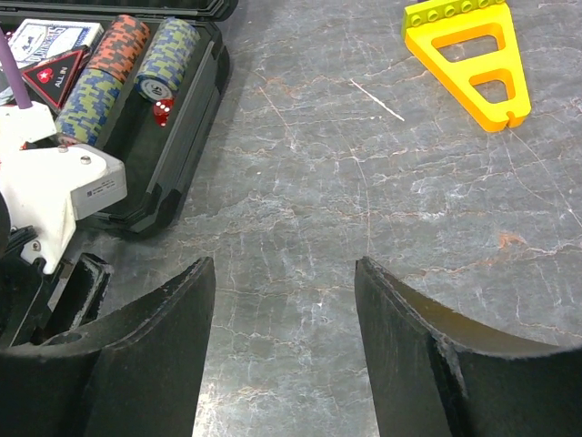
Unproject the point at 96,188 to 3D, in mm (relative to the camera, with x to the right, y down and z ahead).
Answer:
(-117, -18, 235)

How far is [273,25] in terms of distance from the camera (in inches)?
16.57

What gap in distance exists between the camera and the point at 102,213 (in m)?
0.29

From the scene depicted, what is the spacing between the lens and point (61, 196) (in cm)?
22.0

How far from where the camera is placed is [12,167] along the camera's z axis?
0.22 m

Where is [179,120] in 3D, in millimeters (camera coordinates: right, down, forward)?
(-91, -80, 319)

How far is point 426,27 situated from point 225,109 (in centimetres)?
20.6

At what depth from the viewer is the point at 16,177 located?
221 mm

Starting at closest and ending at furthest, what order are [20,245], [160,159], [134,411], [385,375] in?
[134,411] < [385,375] < [20,245] < [160,159]

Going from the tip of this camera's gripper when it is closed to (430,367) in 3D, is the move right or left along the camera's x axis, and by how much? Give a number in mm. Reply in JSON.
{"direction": "right", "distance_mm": 28}

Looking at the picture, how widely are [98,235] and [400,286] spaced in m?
0.32

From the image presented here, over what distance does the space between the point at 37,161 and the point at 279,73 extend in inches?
9.67

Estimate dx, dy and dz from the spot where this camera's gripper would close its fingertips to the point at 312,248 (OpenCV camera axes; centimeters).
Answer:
(2.0, 0.7, 17.0)

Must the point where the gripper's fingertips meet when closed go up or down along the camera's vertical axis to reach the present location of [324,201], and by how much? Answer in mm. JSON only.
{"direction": "up", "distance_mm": 32}

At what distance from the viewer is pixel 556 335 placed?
270 millimetres

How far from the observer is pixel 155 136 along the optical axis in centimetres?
34.4

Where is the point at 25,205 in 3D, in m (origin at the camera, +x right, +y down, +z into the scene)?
(-0.150, -0.007, 0.221)

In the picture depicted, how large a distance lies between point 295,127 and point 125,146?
15.1 centimetres

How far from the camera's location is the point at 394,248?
1.016 ft

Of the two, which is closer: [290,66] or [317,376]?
[317,376]

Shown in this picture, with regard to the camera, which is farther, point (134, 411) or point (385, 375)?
point (385, 375)

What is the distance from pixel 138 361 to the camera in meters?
0.07

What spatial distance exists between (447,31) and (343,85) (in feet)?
0.35

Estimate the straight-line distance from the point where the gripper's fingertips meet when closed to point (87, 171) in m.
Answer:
0.15

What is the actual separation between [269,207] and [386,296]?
0.24 metres

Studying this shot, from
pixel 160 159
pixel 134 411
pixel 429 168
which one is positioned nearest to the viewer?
pixel 134 411
